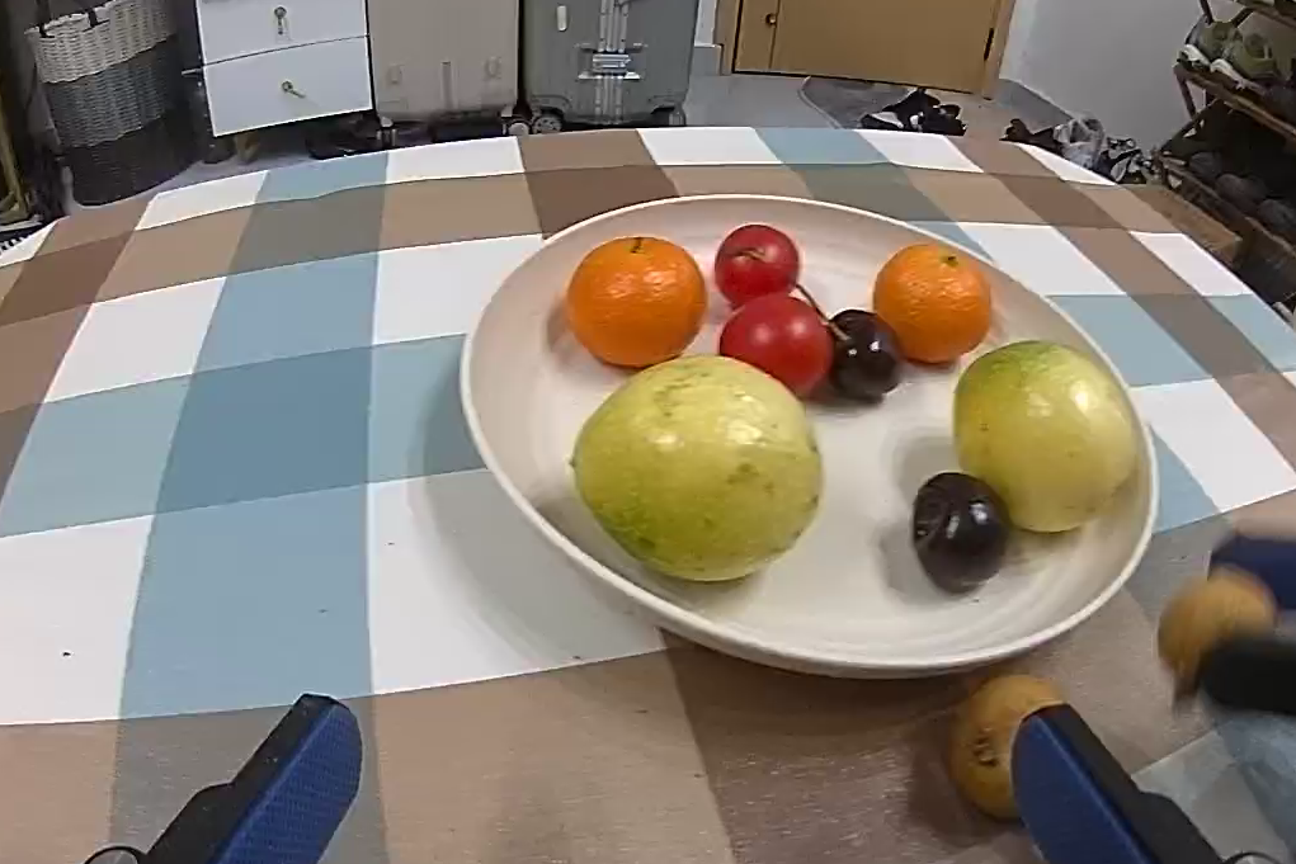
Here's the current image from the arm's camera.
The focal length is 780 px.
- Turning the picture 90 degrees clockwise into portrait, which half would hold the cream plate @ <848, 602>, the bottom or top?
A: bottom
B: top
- A: bottom
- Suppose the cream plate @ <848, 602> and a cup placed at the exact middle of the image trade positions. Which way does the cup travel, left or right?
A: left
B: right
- B: right
